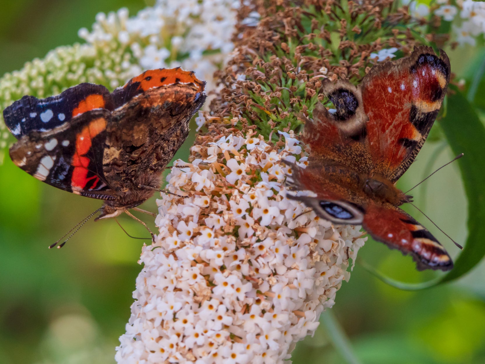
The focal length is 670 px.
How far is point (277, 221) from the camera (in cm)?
12.9
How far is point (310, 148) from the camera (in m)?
0.138
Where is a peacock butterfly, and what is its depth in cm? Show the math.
Position in the image: (376, 151)
Edge pixels: (364, 228), (389, 61)
Span in pixels = sqrt((389 - 364)^2 + (228 - 61)^2) = 169 px
Real span ≈ 3.5 cm
Distance from the camera = focal length * real span / span in pixels = 670 * 3.5 / 169 = 13.9 cm
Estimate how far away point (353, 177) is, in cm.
14.0
